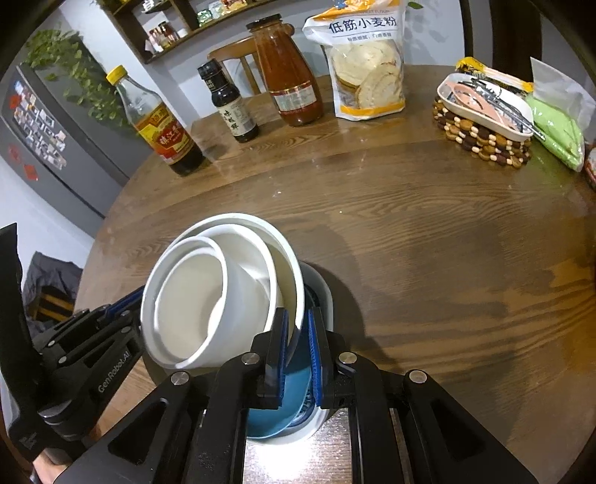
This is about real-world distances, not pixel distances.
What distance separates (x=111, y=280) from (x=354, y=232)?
15.92 inches

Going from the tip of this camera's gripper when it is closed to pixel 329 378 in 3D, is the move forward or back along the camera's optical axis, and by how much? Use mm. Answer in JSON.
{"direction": "back", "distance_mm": 59}

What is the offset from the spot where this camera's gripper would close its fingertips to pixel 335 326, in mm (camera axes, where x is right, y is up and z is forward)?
(30, -20, 46)

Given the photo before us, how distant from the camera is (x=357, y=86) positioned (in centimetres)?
23.2

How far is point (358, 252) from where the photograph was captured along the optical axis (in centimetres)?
19.7

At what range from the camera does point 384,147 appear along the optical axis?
0.811 feet

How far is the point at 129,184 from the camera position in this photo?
1.601 ft

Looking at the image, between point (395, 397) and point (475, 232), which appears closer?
point (395, 397)

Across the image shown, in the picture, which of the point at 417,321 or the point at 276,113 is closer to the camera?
the point at 417,321

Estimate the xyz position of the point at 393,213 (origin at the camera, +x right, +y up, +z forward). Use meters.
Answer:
(0.092, 0.039, 0.203)

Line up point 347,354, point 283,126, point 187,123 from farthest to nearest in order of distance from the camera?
point 187,123 > point 283,126 > point 347,354

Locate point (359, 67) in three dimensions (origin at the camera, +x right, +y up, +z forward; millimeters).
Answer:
(80, 236, 210)

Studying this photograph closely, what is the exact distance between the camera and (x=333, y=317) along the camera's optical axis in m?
0.178

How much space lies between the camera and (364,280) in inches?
7.24

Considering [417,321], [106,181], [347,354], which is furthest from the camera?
[106,181]

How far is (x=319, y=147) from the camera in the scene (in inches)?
11.05

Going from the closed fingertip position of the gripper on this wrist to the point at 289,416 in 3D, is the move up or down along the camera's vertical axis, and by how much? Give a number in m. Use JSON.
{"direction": "down", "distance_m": 0.069}

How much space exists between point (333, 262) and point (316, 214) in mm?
58

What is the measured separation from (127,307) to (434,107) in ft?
1.425

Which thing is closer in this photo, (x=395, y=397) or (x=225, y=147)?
(x=395, y=397)

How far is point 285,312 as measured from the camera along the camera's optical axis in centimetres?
11.4

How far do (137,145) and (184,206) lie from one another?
47.10 inches

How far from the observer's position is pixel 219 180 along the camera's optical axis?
318 mm

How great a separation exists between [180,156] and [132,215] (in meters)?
0.180

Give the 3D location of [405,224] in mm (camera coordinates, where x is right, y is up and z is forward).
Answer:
(101, 28, 194)

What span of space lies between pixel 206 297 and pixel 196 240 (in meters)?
0.052

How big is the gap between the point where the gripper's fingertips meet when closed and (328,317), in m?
0.042
